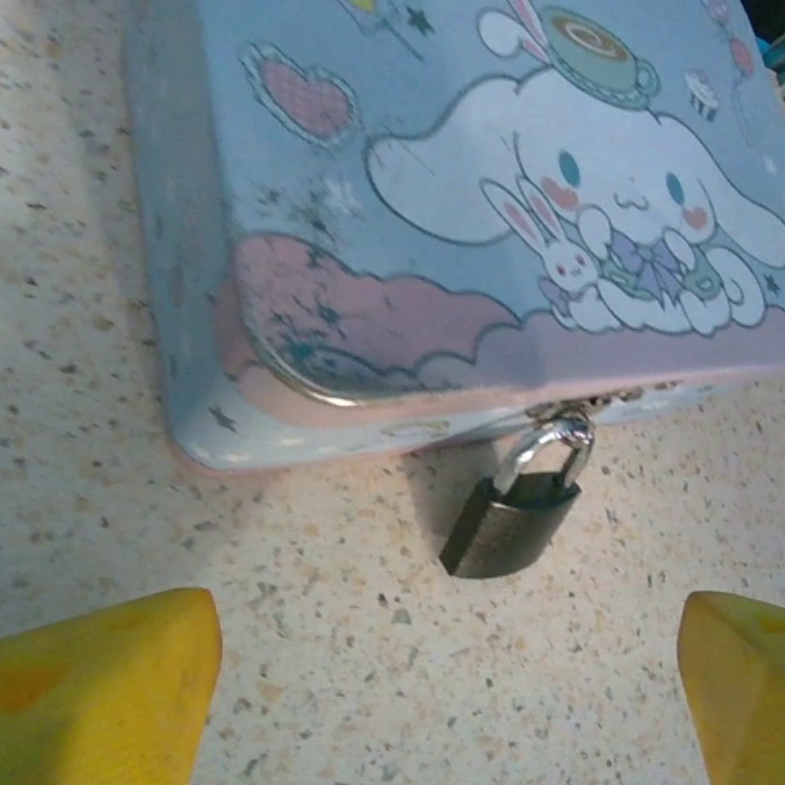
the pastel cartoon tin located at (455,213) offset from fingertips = 0 centimetres right, 5 centimetres up and 4 centimetres forward
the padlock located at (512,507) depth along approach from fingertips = 6 centimetres
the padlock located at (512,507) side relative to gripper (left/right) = right
